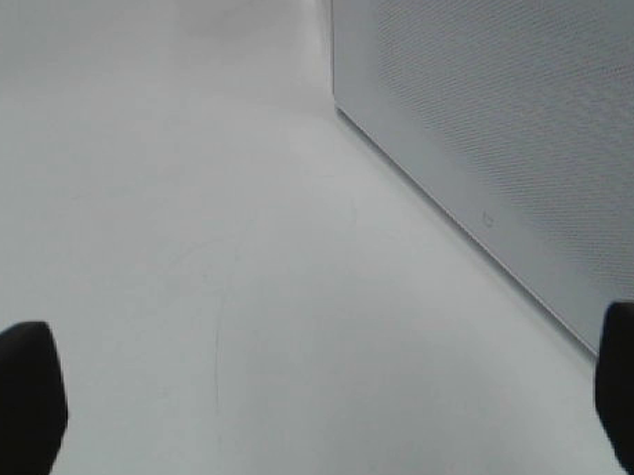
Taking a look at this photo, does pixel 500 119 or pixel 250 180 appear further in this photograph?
pixel 250 180

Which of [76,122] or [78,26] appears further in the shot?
[78,26]

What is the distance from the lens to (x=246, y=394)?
15.82 inches

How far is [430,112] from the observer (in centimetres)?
43.9

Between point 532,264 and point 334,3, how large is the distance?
227mm

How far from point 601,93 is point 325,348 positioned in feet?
0.700

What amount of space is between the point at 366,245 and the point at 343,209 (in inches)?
1.46

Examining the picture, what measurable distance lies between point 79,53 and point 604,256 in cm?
48.8

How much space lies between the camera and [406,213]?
19.11 inches

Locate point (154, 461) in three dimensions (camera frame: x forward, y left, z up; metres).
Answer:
(0.379, 0.089, -0.122)

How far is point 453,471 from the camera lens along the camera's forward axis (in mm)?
368

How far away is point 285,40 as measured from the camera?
2.051 feet

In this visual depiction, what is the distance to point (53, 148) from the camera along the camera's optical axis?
544 millimetres

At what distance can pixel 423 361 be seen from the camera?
0.410 m

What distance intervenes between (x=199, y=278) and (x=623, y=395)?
1.204 feet

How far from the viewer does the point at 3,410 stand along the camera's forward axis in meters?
0.103

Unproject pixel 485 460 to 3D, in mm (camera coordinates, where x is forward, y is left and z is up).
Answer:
(371, -91, -120)

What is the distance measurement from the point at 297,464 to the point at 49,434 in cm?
27.4

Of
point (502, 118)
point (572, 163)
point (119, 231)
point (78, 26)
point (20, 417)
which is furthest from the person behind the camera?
point (78, 26)

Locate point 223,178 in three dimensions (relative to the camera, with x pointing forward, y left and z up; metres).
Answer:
(0.515, 0.071, 0.044)

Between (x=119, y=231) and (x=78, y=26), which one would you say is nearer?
(x=119, y=231)

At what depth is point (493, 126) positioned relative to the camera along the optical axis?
0.388 metres

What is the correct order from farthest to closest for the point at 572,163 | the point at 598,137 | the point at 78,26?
the point at 78,26
the point at 572,163
the point at 598,137
